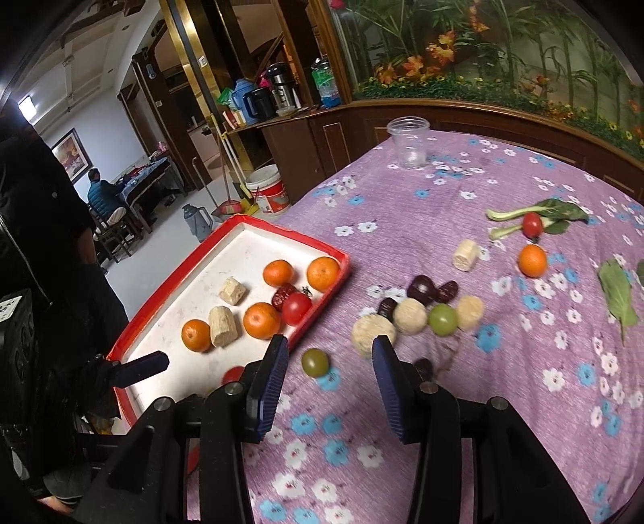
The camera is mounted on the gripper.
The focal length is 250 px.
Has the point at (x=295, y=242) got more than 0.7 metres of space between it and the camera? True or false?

false

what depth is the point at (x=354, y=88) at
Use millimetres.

1090

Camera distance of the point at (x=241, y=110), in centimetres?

134.1

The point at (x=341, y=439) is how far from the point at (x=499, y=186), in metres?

0.417

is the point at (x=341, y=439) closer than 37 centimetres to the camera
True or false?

true

